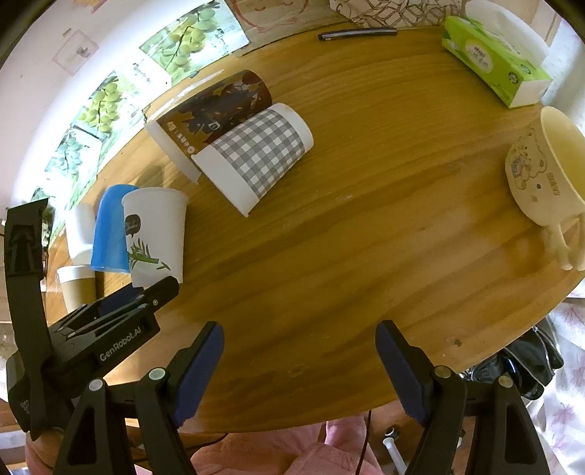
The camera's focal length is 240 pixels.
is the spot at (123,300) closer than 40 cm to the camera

yes

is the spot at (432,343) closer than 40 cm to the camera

yes

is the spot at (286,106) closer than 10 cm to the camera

no

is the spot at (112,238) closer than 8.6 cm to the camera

no

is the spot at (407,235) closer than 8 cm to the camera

no

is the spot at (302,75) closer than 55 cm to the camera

yes

